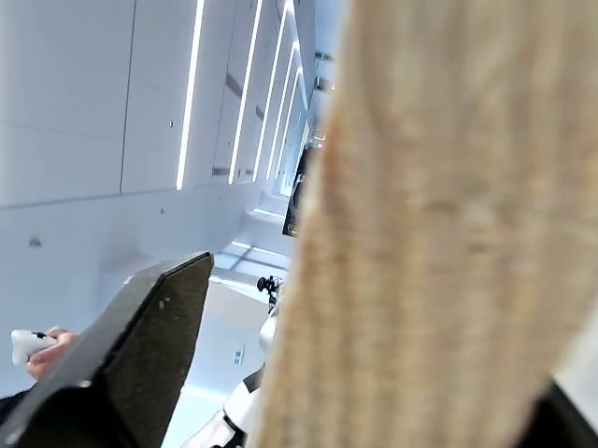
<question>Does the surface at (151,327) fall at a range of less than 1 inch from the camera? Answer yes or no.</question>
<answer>No.</answer>
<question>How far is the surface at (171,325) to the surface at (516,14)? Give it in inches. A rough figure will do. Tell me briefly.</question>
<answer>4 inches or so.</answer>
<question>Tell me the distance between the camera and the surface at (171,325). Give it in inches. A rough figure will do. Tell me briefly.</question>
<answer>Roughly 3 inches from the viewpoint.</answer>
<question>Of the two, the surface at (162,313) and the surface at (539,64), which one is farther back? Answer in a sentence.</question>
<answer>It would be the surface at (162,313).</answer>
